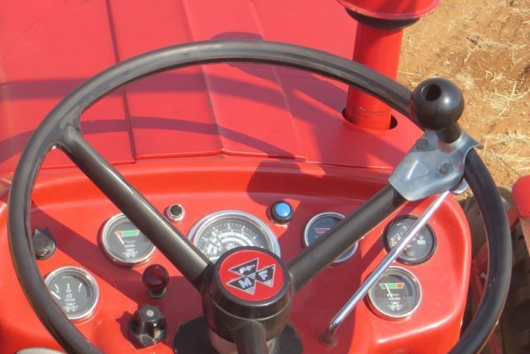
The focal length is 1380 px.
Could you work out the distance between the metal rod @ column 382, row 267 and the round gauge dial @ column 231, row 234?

Straight-line distance, the metal rod @ column 382, row 267 to the round gauge dial @ column 231, row 234: 0.6 ft.

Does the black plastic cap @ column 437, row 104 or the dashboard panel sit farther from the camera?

Of the black plastic cap @ column 437, row 104 and the dashboard panel, the one farther from the camera is the dashboard panel.

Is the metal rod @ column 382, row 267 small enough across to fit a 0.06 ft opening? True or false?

true

